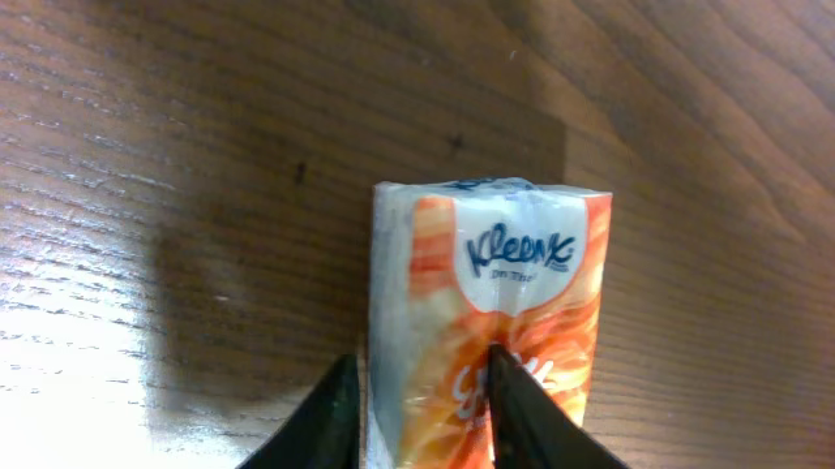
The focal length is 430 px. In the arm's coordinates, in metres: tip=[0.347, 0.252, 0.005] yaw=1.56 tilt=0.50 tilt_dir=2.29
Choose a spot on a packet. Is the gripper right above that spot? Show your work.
Packet: at (488, 249)
Spot straight below the gripper: (412, 387)
Gap right in the picture ≈ 0.011 m
Gap up in the picture ≈ 0.033 m
Picture right, in the arm's axes = (cos(yaw), sin(yaw)) = (cos(1.56), sin(1.56)) = (0.011, 1.000)
Picture up, in the arm's axes = (-sin(yaw), cos(yaw)) = (-1.000, 0.011)
Move = gap right × picture right + gap up × picture up = 0.011 × (0.011, 1.000) + 0.033 × (-1.000, 0.011) = (-0.033, 0.011) m
Goal = tip + move = (0.347, 0.252) + (-0.033, 0.011) = (0.314, 0.263) m
Length of the move = √((-0.033)² + 0.011²) = 0.035 m
Lined up (within 0.02 m)? 0.035 ≥ 0.02, so no
